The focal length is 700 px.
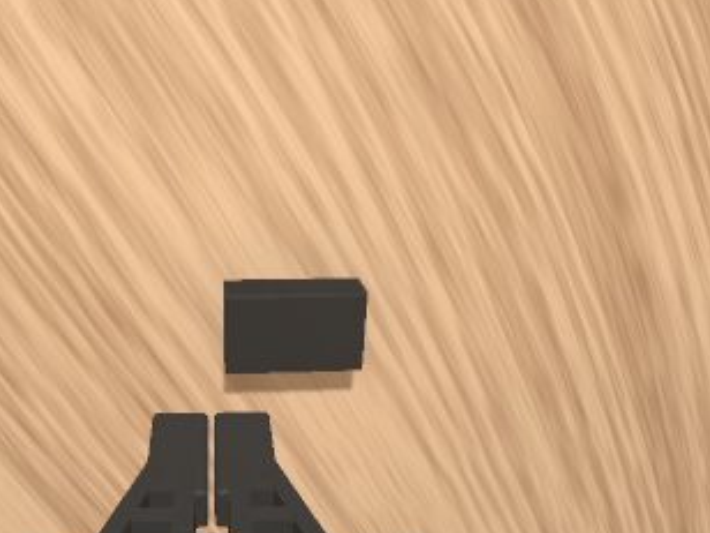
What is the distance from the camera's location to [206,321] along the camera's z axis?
28.9 cm

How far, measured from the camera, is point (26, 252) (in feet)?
0.864

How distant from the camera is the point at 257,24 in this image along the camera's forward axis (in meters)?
0.257

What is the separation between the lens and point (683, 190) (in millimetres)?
320

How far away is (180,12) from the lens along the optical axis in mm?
249

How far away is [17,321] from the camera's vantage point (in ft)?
0.890

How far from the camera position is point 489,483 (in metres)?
0.347
